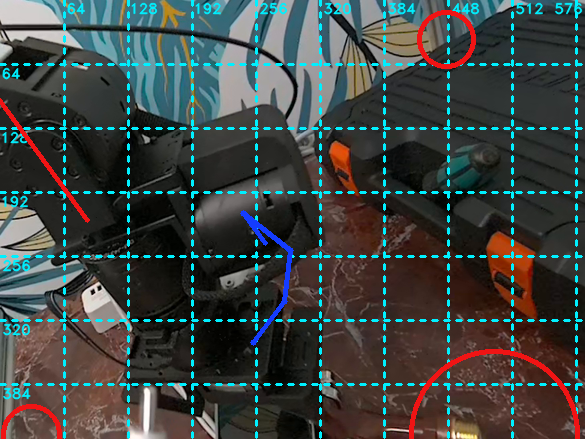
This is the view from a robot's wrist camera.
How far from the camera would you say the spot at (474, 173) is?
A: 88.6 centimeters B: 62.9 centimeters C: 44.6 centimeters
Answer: C
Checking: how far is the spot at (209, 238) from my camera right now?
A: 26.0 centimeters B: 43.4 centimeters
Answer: A
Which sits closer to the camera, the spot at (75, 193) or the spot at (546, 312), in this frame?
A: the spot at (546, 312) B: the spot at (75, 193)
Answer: B
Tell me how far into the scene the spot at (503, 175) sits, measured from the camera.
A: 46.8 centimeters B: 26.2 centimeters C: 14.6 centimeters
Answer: A
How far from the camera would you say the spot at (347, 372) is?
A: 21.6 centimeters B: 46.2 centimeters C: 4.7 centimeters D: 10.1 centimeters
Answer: B
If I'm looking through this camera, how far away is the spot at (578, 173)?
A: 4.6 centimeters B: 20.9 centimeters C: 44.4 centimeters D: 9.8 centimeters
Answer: C
